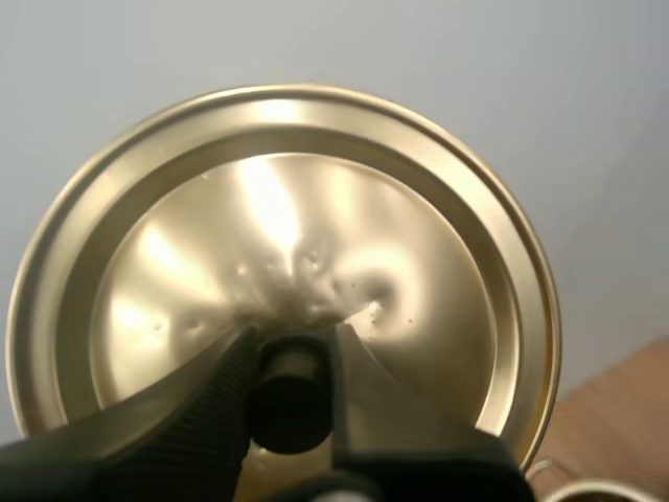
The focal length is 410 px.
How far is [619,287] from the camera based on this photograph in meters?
0.484

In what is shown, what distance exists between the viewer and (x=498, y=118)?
1.105 ft

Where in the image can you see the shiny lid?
(283,263)

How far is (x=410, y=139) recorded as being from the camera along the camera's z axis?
0.408 ft

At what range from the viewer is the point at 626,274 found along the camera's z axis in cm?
47.6

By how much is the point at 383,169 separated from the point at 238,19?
0.625ft

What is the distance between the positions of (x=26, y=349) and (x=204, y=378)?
3.12 inches

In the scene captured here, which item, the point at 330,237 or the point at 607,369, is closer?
the point at 330,237

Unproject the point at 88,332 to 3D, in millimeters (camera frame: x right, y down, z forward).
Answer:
(-84, 27, 134)

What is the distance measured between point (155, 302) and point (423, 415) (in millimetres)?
101

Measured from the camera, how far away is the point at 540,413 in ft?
0.439

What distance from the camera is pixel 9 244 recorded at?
282 millimetres

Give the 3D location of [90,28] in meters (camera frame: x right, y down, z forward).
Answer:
(-0.149, -0.131, 0.238)

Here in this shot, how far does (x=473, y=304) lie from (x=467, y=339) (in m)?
0.012

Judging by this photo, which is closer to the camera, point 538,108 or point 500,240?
point 500,240

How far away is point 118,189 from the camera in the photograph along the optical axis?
126mm

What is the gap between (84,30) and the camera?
23.8 centimetres
